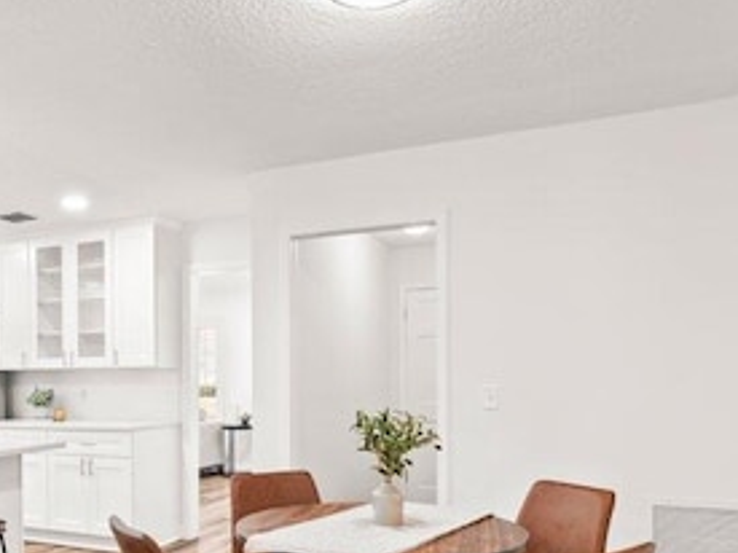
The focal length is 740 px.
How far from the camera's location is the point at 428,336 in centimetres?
739

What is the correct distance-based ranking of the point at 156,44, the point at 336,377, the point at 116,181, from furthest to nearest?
the point at 336,377
the point at 116,181
the point at 156,44

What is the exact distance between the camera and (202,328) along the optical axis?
33.4ft

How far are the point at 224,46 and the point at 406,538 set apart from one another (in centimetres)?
192

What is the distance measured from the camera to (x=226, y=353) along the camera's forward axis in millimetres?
10201

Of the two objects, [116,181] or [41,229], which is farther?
[41,229]

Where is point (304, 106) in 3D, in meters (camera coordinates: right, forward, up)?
(-0.33, 3.58, 0.77)

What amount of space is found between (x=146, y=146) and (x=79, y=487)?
2.65 meters

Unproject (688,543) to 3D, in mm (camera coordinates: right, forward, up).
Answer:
(1455, 3592, -1260)

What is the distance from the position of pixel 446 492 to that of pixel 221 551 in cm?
206

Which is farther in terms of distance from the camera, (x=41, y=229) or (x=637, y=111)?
(x=41, y=229)

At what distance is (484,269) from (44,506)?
145 inches

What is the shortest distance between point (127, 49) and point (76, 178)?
1917 millimetres

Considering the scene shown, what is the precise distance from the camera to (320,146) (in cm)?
420

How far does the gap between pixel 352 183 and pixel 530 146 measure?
97 centimetres

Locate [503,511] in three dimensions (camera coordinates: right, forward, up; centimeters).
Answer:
(68, 389, -124)

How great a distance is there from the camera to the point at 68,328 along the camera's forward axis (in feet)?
18.8

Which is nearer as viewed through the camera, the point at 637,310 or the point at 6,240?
the point at 637,310

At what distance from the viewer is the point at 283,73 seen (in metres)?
3.20

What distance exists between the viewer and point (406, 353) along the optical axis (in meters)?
7.42

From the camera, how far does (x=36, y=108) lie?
3.37 m

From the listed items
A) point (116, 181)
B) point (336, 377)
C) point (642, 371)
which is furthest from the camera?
point (336, 377)

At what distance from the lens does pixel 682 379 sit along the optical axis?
12.2 ft
